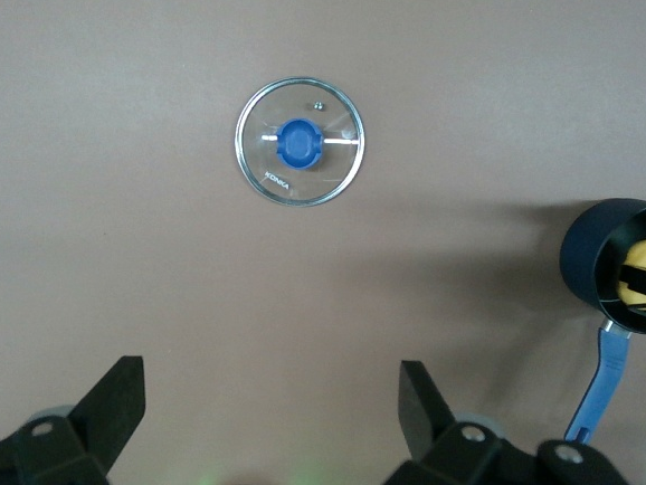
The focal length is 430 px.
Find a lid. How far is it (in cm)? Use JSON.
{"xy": [300, 139], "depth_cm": 52.8}
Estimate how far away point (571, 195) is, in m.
0.599
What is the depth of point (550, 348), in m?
0.641
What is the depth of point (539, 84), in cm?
57.2
